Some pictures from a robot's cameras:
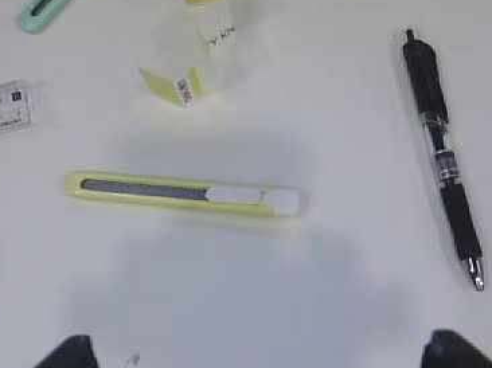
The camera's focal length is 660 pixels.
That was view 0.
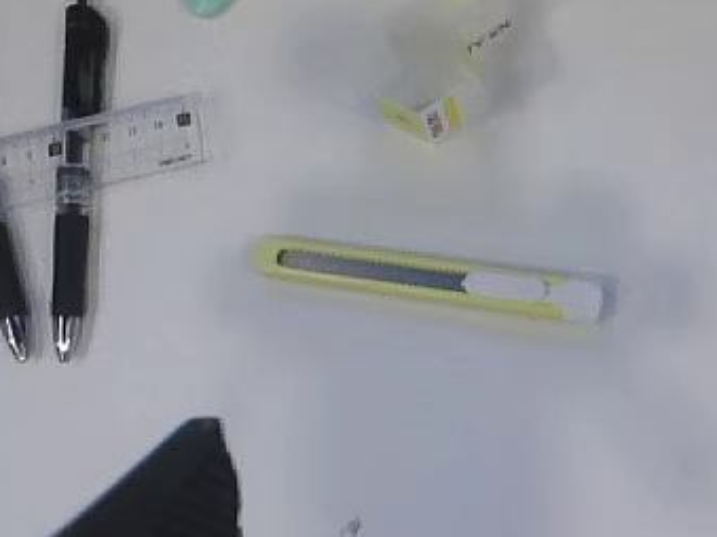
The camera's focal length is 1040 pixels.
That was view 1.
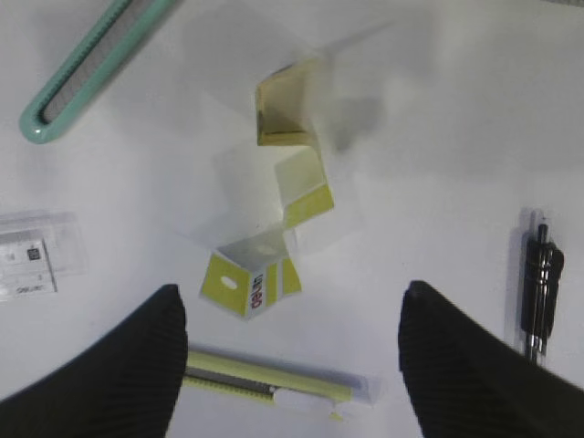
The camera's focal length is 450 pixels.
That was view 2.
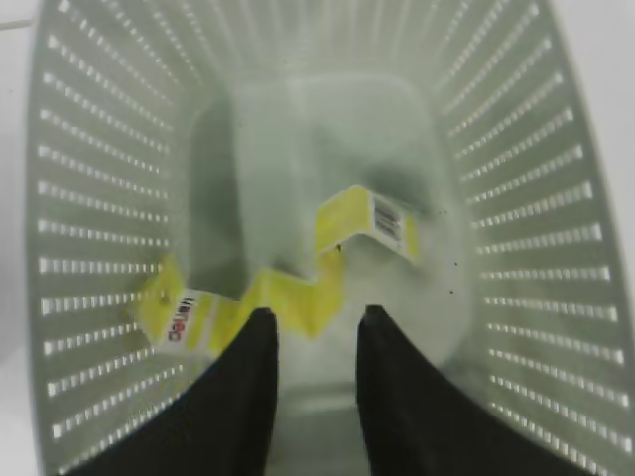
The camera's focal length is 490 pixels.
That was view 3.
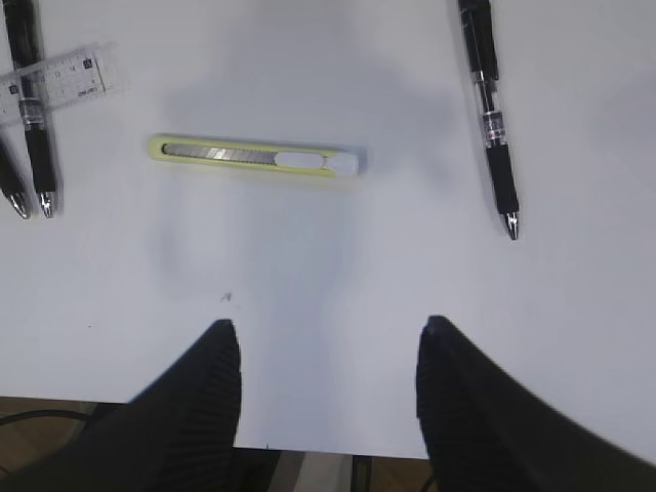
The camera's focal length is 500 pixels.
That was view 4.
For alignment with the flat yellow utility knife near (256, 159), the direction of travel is left.
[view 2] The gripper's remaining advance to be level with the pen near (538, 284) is 0.065 m.
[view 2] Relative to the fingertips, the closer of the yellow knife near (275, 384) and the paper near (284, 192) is the paper.
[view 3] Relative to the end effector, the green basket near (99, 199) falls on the left.
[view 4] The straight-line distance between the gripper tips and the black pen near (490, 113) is 0.201 m.
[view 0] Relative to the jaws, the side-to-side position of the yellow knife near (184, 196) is 0.033 m to the left.
